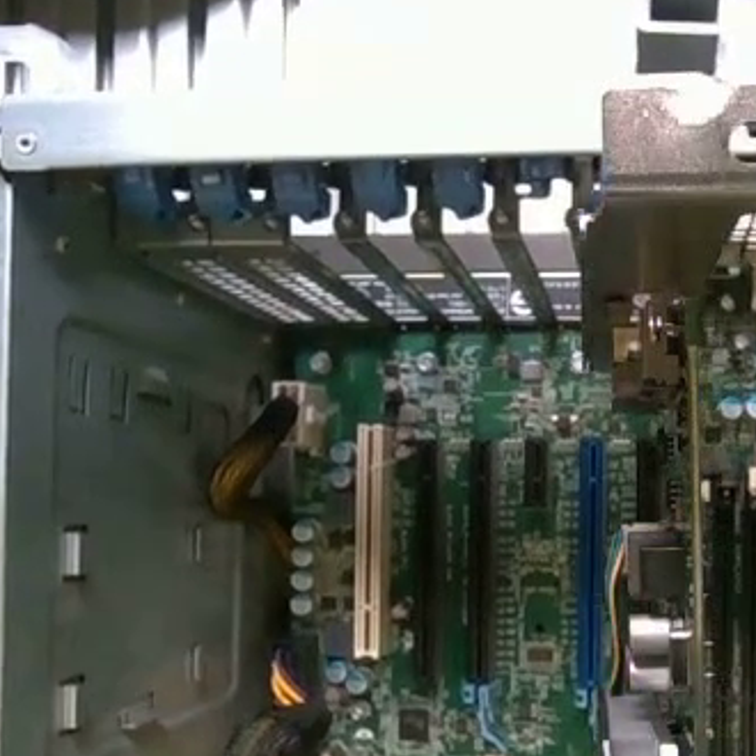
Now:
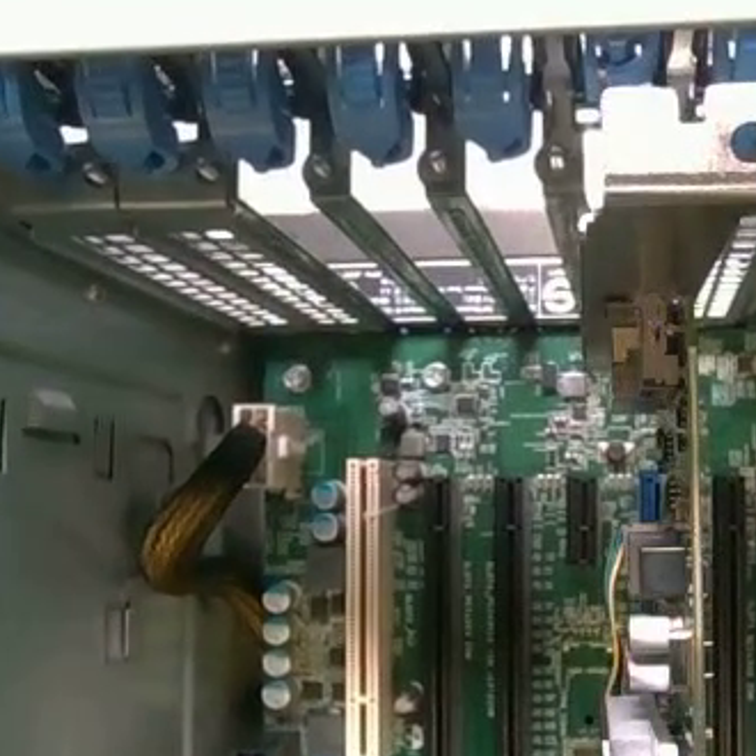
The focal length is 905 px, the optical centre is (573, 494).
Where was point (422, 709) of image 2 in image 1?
[412, 617]
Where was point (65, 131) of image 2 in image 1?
[176, 193]
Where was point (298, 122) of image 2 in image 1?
[332, 191]
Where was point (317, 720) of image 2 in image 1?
[331, 626]
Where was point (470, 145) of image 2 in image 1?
[445, 209]
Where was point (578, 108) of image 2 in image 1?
[517, 185]
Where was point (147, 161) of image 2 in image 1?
[232, 215]
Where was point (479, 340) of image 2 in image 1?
[461, 335]
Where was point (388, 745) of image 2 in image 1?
[386, 644]
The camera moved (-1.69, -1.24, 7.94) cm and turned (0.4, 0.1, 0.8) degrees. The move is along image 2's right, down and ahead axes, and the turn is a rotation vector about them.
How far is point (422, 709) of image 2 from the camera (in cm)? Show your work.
Same point in image 1: (412, 617)
Lens distortion: small
Without the rotation = (412, 617) rotated by (-0.4, -0.1, -0.8) degrees = (412, 626)
Disparity in y = 626 - 709 = -83 px
Pixels from centre = 626 - 494 = 132 px
Depth = (focal length * move down - pixels from centre * move ahead) / disparity = (905 * (-1.24) - 132 * 7.94) / (-83) = (-1122.2 - 1048.08) / (-83) = -2170.28 / (-83) = 26.1 cm
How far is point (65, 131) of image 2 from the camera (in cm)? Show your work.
Same point in image 1: (176, 193)
Lens distortion: small
Without the rotation = (176, 193) rotated by (-0.4, -0.1, -0.8) degrees = (171, 205)
Disparity in x = 171 - 65 = 106 px
Pixels from centre = 171 - 573 = -402 px
Depth = (focal length * move right - pixels from centre * move ahead) / disparity = (905 * (-1.69) - (-402) * 7.94) / 106 = (-1529.45 - (-3191.88)) / 106 = 1662.43 / 106 = 15.7 cm
